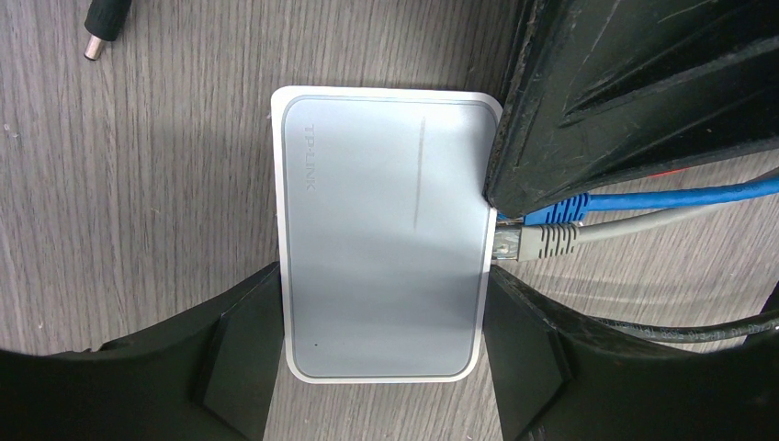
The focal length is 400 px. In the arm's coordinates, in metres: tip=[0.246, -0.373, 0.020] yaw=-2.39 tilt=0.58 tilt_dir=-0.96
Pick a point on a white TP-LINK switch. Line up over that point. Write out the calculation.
White TP-LINK switch: pixel (381, 231)
Where the gripper would land: (380, 270)
Error right in the image ≈ -0.001 m
Error up in the image ≈ 0.022 m
Image right, in the arm's axes = (cos(yaw), sin(yaw)) = (cos(-2.39), sin(-2.39)) = (-0.731, -0.683)
Image up, in the arm's axes = (-sin(yaw), cos(yaw)) = (0.683, -0.731)
Move = error right * image right + error up * image up = -0.001 * (-0.731, -0.683) + 0.022 * (0.683, -0.731) = (0.016, -0.015) m
New position = tip + move = (0.246, -0.373) + (0.016, -0.015) = (0.262, -0.388) m
Distance to move = sqrt(0.016^2 + (-0.015)^2) = 0.022 m
Lined up before moving (within 0.02 m)? 0.022 >= 0.02, so no
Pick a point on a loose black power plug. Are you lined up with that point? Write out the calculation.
Loose black power plug: pixel (101, 28)
Where the gripper would land: (380, 270)
Error right in the image ≈ -0.081 m
Error up in the image ≈ 0.081 m
Image right, in the arm's axes = (cos(yaw), sin(yaw)) = (cos(-2.39), sin(-2.39)) = (-0.731, -0.683)
Image up, in the arm's axes = (-sin(yaw), cos(yaw)) = (0.683, -0.731)
Move = error right * image right + error up * image up = -0.081 * (-0.731, -0.683) + 0.081 * (0.683, -0.731) = (0.115, -0.004) m
New position = tip + move = (0.246, -0.373) + (0.115, -0.004) = (0.361, -0.377) m
Distance to move = sqrt(0.115^2 + (-0.004)^2) = 0.115 m
Lined up (within 0.02 m)? 0.115 >= 0.02, so no
